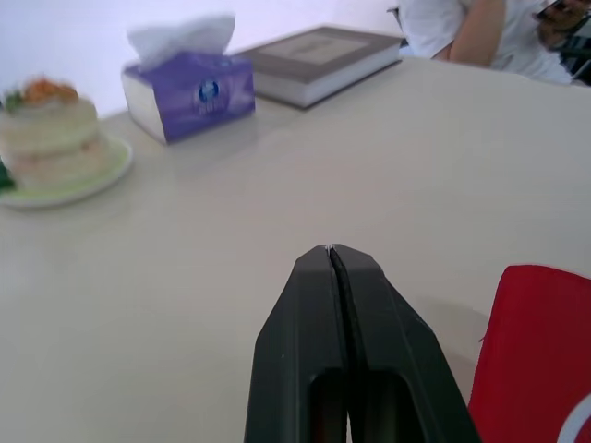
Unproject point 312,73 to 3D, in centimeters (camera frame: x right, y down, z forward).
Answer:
(2.0, -18.8, 44.3)

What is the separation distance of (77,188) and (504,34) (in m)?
1.043

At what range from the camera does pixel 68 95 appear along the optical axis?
0.293 m

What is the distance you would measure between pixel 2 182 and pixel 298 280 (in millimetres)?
341

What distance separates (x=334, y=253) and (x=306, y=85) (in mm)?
396

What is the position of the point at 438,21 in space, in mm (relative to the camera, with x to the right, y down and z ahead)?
(347, -500, 870)

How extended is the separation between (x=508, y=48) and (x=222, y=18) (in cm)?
86.2

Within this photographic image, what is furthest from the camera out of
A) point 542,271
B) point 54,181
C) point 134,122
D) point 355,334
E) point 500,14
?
point 500,14

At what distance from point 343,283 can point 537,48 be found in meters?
1.187

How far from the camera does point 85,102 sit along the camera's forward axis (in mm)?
302

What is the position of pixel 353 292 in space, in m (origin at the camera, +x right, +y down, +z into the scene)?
(0.011, 0.013, 0.070)

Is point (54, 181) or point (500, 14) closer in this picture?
point (54, 181)

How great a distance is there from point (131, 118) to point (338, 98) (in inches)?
9.95

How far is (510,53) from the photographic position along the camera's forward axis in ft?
3.054

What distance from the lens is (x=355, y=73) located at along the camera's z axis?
50.3cm

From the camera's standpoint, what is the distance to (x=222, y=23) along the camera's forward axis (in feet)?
1.287

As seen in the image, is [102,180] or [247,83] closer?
[102,180]

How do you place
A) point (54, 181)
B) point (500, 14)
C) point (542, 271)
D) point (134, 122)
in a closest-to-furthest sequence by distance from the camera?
point (542, 271) < point (54, 181) < point (134, 122) < point (500, 14)

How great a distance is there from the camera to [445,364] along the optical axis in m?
0.060

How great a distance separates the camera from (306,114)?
422 millimetres

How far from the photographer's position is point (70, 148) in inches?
11.77

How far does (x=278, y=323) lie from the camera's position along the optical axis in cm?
6.6

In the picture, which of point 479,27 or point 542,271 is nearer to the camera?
point 542,271
